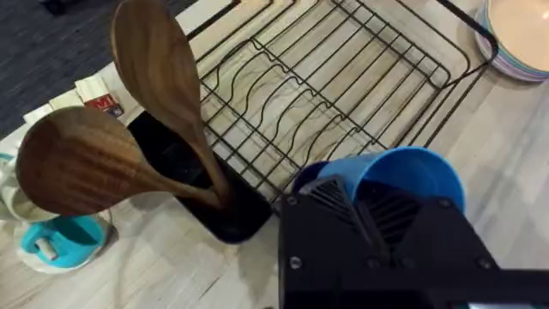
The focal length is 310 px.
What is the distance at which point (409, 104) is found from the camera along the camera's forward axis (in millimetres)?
499

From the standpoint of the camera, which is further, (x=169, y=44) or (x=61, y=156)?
(x=169, y=44)

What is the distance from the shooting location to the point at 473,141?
49.7 cm

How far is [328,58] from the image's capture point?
502 millimetres

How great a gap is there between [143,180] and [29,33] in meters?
1.60

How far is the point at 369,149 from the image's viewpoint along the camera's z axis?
1.522 feet

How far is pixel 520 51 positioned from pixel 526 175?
222mm

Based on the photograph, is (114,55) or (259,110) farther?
(259,110)

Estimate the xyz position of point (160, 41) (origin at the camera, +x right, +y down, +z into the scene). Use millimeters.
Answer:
(-83, -87, 234)

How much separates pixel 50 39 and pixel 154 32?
153.2 cm

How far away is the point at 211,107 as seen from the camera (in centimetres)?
44.8

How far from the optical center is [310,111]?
0.47 m

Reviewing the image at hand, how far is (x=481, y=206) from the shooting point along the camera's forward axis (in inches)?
18.22

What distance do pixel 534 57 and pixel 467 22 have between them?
0.20 m

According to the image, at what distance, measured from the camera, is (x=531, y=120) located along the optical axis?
527 mm

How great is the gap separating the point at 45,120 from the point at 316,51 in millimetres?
412

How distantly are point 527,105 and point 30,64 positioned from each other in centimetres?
170.5

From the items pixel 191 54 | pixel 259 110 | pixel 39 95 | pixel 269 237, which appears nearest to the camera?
pixel 191 54

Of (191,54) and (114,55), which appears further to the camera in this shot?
(191,54)

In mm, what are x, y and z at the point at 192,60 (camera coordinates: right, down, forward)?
(-66, -80, 258)

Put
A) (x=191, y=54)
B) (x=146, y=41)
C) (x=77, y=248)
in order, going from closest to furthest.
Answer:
(x=146, y=41), (x=191, y=54), (x=77, y=248)

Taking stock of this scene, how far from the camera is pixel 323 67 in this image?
0.50 meters

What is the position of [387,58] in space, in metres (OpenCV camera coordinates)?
(0.192, -0.165, 0.520)
